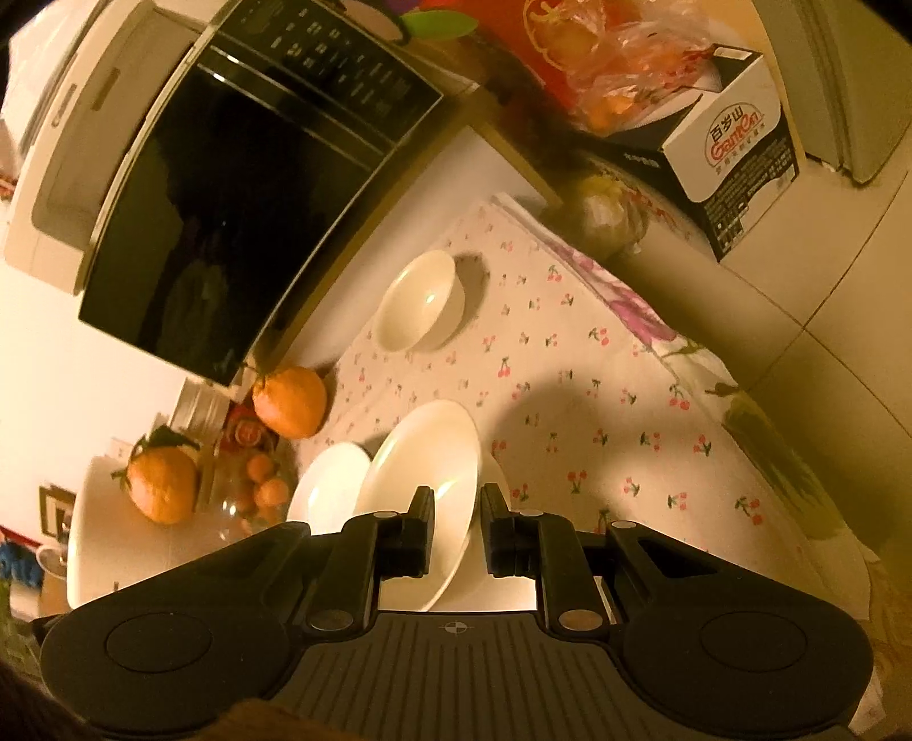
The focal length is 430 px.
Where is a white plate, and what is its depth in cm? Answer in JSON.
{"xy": [328, 489], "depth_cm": 42.8}
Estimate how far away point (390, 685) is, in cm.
4.4
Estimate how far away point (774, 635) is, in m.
0.043
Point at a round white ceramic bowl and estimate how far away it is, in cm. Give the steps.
Pixel: (419, 312)
Edge pixels: (388, 352), (455, 266)
Size in the image = sqrt((455 - 388)**2 + (352 - 266)**2) = 109 px
Actual size ~ 10.7 cm
Depth = focal length * actual size / size in the image = 430 * 10.7 / 109 = 42.2 cm
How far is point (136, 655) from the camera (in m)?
0.037
